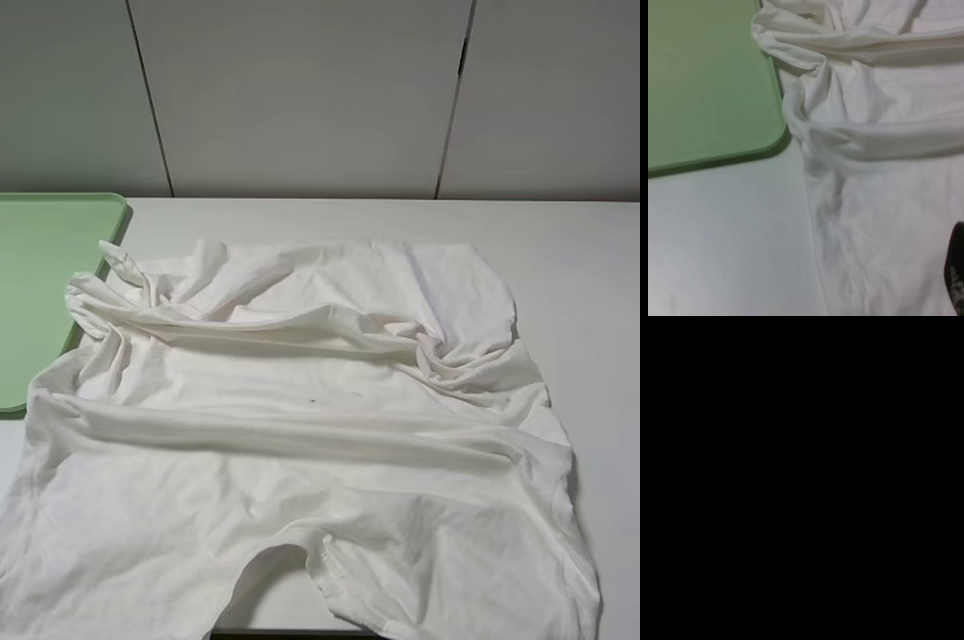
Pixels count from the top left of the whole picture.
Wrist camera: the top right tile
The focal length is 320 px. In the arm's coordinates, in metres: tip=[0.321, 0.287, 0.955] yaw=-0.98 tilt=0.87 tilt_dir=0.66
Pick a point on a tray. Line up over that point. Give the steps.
Tray: at (661, 86)
Where the gripper would land: (784, 295)
Error right in the picture ~ -0.108 m
Error up in the picture ~ 0.173 m
Picture right, in the arm's axes = (cos(yaw), sin(yaw)) = (cos(-0.98), sin(-0.98)) = (0.557, -0.830)
Picture up, in the arm's axes = (-sin(yaw), cos(yaw)) = (0.830, 0.557)
Move = error right * picture right + error up * picture up = -0.108 * (0.557, -0.830) + 0.173 * (0.830, 0.557) = (0.083, 0.186) m
Goal = tip + move = (0.321, 0.287) + (0.083, 0.186) = (0.404, 0.473) m
Length of the move = sqrt(0.083**2 + 0.186**2) = 0.204 m
Lined up before the move (within 0.02 m)? 0.204 >= 0.02, so no
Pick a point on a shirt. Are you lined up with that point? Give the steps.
Shirt: at (884, 132)
Where the gripper would land: (784, 295)
Error right in the picture ~ 0.078 m
Error up in the picture ~ 0.110 m
Picture right, in the arm's axes = (cos(yaw), sin(yaw)) = (cos(-0.98), sin(-0.98)) = (0.557, -0.830)
Picture up, in the arm's axes = (-sin(yaw), cos(yaw)) = (0.830, 0.557)
Move = error right * picture right + error up * picture up = 0.078 * (0.557, -0.830) + 0.110 * (0.830, 0.557) = (0.135, -0.003) m
Goal = tip + move = (0.321, 0.287) + (0.135, -0.003) = (0.456, 0.284) m
Length of the move = sqrt(0.135**2 + (-0.003)**2) = 0.135 m
Lined up (within 0.02 m)? 0.135 >= 0.02, so no
